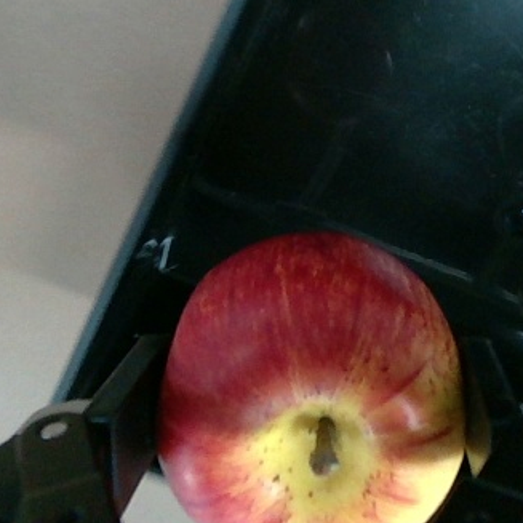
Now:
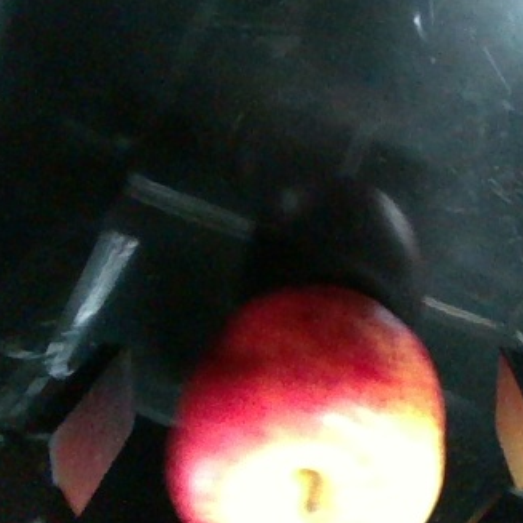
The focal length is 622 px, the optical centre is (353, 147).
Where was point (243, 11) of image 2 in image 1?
[298, 7]
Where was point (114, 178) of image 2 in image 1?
[206, 124]
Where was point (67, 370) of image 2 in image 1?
[167, 267]
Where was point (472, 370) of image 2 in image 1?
[456, 252]
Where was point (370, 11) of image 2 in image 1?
[383, 5]
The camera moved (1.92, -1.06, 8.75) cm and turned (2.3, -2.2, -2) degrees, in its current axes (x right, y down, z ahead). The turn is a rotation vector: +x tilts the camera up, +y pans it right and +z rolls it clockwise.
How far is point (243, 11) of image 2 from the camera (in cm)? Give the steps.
Match in image 1: (298, 7)
Lens distortion: small
Without the rotation = (298, 7) rotated by (-2.3, 2.2, 2) degrees = (327, 32)
Disparity in x = 327 - 243 = 84 px
Pixels from centre = 327 - 353 = -26 px
Depth = (focal length * move right - pixels from centre * move ahead) / disparity = (622 * 1.92 - (-26) * 8.75) / 84 = (1194.24 - (-227.5)) / 84 = 1421.74 / 84 = 16.9 cm
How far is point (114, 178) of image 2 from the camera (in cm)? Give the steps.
Match in image 1: (206, 124)
Lens distortion: small
Without the rotation = (206, 124) rotated by (-2.3, 2.2, 2) degrees = (232, 144)
Disparity in x = 232 - 114 = 118 px
Pixels from centre = 232 - 353 = -121 px
Depth = (focal length * move right - pixels from centre * move ahead) / disparity = (622 * 1.92 - (-121) * 8.75) / 118 = (1194.24 - (-1058.75)) / 118 = 2252.99 / 118 = 19.1 cm
